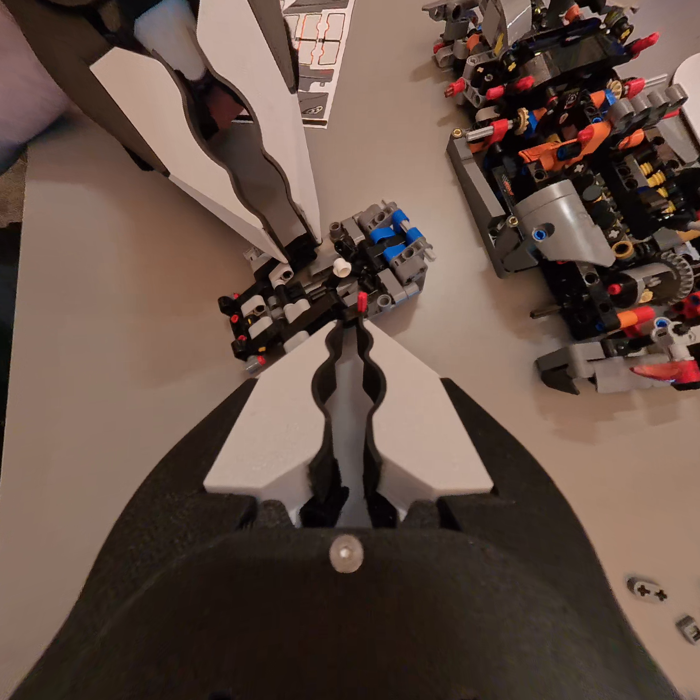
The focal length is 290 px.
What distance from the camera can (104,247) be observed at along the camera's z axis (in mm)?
206

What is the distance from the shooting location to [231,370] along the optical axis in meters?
0.18

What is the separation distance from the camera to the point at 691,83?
193 mm

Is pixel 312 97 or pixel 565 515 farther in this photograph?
pixel 312 97

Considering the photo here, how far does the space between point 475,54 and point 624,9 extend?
0.07 metres

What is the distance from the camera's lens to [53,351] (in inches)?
7.56

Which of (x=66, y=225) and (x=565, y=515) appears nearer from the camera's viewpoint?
(x=565, y=515)

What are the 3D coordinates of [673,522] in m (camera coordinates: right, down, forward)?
(0.161, 0.086, 0.146)

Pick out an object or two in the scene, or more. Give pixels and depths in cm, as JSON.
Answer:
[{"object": "sticker sheet", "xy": [314, 56], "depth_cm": 22.8}, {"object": "upright red pin", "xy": [362, 300], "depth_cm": 14.5}]

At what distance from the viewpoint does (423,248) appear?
0.510 feet

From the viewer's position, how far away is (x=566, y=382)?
0.474 feet

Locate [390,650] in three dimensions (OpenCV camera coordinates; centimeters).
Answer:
(0.5, 4.1, 4.0)

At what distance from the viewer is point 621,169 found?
0.499 ft

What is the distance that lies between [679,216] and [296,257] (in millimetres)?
185

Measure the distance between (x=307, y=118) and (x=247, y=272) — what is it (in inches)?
5.00

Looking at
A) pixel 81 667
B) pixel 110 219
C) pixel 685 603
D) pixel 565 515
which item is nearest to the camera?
pixel 81 667

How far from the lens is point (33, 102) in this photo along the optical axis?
0.21 m

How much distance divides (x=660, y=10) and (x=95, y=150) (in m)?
0.43
